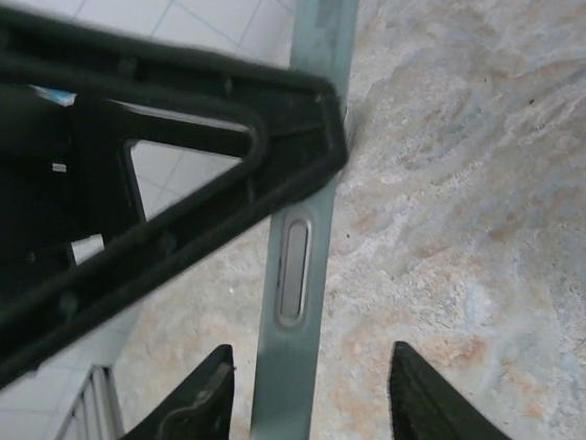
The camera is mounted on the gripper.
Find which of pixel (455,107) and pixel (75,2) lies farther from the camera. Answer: pixel (75,2)
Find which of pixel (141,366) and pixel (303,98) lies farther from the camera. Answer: pixel (141,366)
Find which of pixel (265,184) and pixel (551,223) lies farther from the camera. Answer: pixel (551,223)
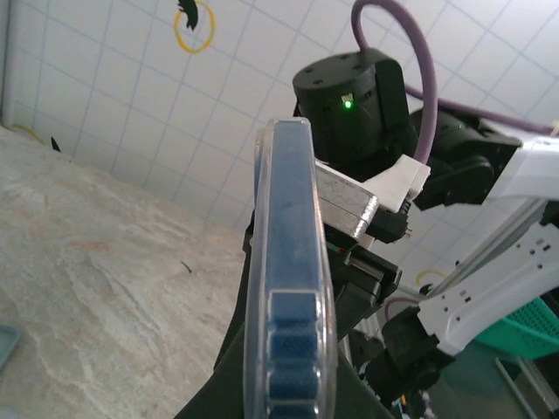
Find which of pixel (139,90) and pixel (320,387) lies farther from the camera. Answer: pixel (139,90)
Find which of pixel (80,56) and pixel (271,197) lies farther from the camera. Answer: pixel (80,56)
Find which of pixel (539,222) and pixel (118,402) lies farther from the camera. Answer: pixel (539,222)
